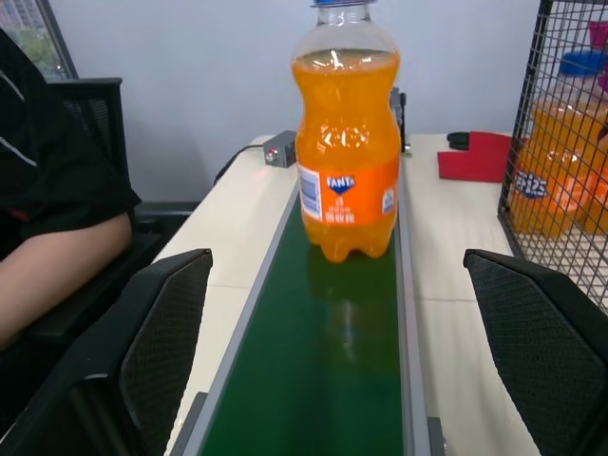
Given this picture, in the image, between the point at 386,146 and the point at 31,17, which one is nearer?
the point at 386,146

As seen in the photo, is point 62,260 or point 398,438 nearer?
point 398,438

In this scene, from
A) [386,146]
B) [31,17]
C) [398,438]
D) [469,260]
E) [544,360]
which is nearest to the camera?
[544,360]

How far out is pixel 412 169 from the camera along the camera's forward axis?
0.505 m

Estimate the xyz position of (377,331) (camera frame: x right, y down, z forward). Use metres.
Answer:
(0.038, 0.053, 0.197)

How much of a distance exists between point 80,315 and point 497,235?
0.483 m

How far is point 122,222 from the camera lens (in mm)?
523

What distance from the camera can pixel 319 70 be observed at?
0.203 metres

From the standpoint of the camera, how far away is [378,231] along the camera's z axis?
23.9cm

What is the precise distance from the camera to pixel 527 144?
0.334m

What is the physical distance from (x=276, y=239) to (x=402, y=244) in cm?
9.7

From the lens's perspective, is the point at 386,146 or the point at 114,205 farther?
the point at 114,205

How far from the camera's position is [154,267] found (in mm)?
82

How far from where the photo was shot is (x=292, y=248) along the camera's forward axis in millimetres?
267

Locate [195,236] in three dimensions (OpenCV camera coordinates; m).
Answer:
(-0.137, 0.008, 0.471)

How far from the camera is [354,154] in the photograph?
0.706 ft

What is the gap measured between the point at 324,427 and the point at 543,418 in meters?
0.106

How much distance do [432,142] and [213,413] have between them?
1.686ft

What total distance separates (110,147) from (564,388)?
79.0 centimetres

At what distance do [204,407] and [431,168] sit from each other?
425 mm

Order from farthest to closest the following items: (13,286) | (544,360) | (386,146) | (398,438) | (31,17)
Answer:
(31,17)
(13,286)
(386,146)
(398,438)
(544,360)

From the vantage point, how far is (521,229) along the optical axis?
364mm

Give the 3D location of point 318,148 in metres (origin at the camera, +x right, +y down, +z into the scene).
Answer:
(0.008, -0.048, 0.221)
